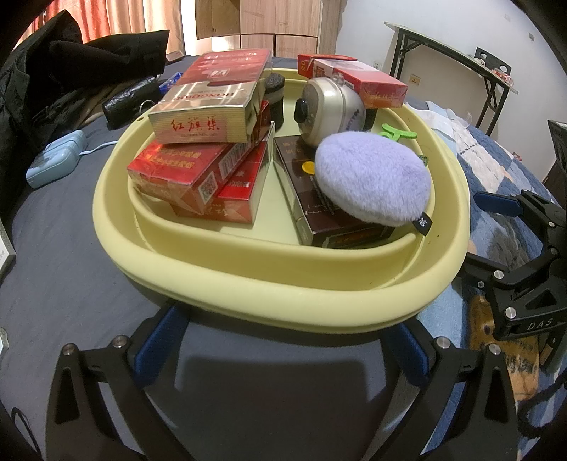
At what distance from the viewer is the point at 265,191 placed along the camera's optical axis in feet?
0.431

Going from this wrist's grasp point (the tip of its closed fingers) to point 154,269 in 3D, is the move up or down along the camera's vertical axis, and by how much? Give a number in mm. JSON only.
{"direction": "up", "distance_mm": 22}

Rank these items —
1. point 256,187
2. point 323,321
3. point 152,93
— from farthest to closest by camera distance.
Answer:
point 152,93
point 256,187
point 323,321

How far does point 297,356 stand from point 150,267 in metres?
0.073

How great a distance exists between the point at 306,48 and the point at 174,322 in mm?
1689

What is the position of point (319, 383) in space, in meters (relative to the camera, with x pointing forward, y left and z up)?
(0.083, -0.017, -0.068)

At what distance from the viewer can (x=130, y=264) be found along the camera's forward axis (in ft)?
0.215

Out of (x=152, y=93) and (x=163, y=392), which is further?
(x=152, y=93)

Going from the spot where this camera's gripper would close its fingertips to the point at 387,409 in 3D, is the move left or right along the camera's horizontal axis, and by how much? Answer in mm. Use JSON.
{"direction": "right", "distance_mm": 51}

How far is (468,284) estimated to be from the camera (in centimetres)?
10.1

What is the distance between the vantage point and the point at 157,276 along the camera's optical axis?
6.5 cm

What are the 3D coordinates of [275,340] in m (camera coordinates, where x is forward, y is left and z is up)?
(0.094, 0.003, -0.049)

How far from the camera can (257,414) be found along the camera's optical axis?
0.239 ft

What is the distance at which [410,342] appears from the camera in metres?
0.071

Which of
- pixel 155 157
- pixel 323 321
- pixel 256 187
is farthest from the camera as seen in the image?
pixel 256 187

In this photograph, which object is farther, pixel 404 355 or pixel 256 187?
pixel 256 187

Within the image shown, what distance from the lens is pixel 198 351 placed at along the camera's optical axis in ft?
0.288

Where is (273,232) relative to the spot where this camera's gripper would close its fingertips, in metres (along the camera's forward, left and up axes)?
(-0.015, 0.005, 0.035)

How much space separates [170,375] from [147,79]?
0.981 ft

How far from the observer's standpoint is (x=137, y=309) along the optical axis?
0.305 ft

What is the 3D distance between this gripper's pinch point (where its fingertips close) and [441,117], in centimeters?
31.7

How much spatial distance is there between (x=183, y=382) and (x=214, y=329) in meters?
0.032

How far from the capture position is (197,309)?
0.327 feet

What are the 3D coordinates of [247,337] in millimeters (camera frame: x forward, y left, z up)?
(94, 17, -48)

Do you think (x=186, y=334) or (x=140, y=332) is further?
(x=186, y=334)

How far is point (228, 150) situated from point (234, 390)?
0.357 ft

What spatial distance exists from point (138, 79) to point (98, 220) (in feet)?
0.884
